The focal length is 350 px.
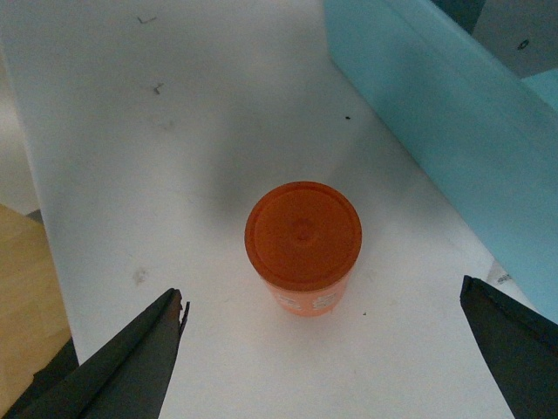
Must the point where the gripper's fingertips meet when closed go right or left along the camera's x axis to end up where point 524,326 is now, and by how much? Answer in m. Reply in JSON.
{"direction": "right", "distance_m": 0.048}

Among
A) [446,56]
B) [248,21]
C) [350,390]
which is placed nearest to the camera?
[446,56]

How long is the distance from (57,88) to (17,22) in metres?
0.110

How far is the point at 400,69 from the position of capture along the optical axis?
19.3 cm

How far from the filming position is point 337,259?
127 mm

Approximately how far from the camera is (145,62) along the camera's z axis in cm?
29.2

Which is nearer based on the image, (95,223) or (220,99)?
(95,223)

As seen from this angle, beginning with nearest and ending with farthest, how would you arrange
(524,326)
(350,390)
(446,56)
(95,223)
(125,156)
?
(524,326), (446,56), (350,390), (95,223), (125,156)

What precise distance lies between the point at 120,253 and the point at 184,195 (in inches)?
2.17

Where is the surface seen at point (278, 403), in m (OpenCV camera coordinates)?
(0.000, 0.100, 0.181)

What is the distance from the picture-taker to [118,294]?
21.1cm

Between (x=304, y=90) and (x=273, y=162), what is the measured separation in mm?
68

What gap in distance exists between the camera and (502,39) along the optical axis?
0.204 m

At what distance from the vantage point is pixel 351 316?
197mm

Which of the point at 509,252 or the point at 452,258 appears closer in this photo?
the point at 509,252

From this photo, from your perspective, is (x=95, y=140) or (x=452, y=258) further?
(x=95, y=140)

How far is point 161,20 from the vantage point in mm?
313

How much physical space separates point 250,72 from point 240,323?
0.192 m

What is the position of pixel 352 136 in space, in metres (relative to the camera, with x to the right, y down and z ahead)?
(0.052, -0.054, 0.244)

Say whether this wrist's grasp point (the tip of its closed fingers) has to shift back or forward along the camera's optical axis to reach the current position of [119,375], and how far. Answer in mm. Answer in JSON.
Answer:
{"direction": "back", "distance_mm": 31}

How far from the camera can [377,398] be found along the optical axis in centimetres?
17.9

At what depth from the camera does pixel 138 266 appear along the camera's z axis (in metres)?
0.217

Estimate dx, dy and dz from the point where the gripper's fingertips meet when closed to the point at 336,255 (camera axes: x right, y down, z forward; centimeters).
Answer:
(1.3, -0.7, 2.8)

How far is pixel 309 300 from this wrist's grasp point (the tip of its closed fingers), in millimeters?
42

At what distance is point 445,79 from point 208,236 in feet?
0.515

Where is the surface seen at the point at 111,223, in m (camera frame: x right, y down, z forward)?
(-0.113, 0.006, 0.231)

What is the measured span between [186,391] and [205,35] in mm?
275
